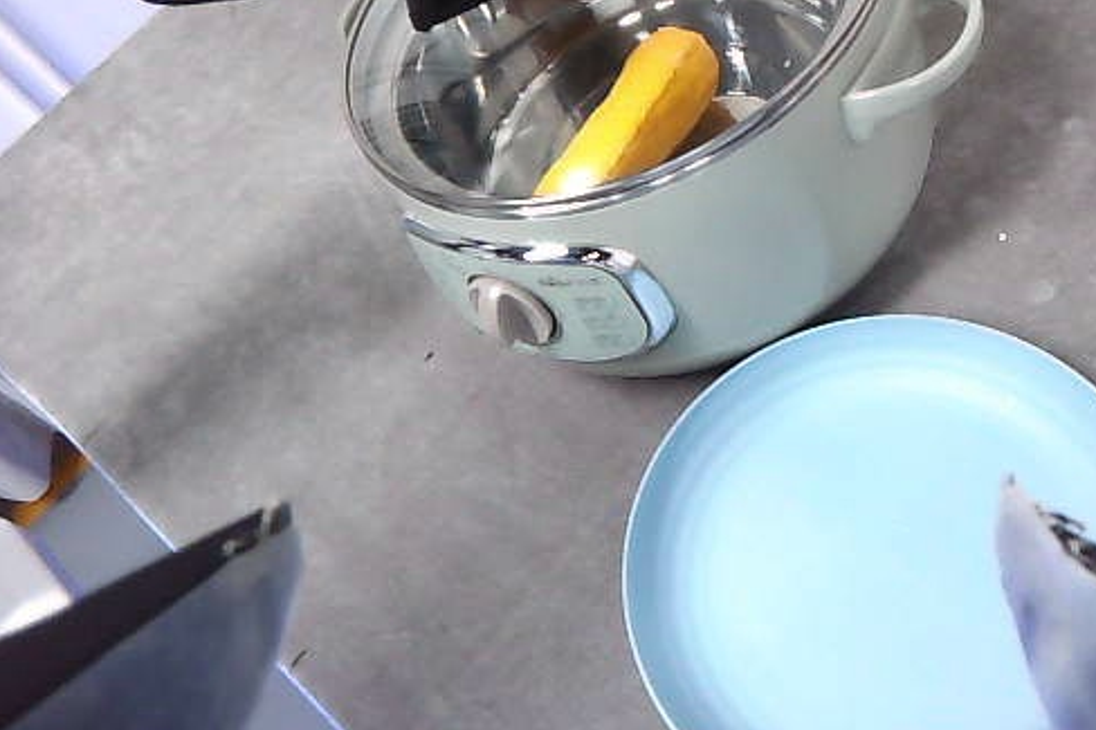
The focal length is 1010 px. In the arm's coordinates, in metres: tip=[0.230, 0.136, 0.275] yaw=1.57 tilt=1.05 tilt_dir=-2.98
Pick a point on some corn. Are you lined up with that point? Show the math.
Corn: pixel (636, 108)
Where the gripper would land if lowered straight down: below the picture
Error right in the picture: about -0.055 m
Error up in the picture: about 0.293 m
Picture right, in the arm's axes = (cos(yaw), sin(yaw)) = (cos(1.57), sin(1.57)) = (0.001, 1.000)
Picture up, in the arm's axes = (-sin(yaw), cos(yaw)) = (-1.000, 0.001)
Move = error right * picture right + error up * picture up = -0.055 * (0.001, 1.000) + 0.293 * (-1.000, 0.001) = (-0.293, -0.055) m
New position = tip + move = (0.230, 0.136) + (-0.293, -0.055) = (-0.063, 0.081) m
Length of the move = sqrt((-0.293)^2 + (-0.055)^2) = 0.298 m
Lined up (within 0.02 m)? 0.298 >= 0.02, so no
